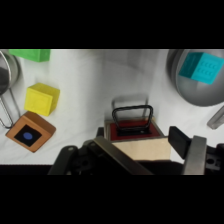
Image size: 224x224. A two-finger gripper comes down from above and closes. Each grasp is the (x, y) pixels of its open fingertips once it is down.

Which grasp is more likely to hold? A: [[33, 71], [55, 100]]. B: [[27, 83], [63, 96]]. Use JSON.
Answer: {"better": "B", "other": "finger_hits_object"}

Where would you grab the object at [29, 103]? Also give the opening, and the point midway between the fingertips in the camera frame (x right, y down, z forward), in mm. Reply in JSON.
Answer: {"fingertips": [[29, 85], [58, 108]], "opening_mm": 86, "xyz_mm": [-173, -41, 309]}

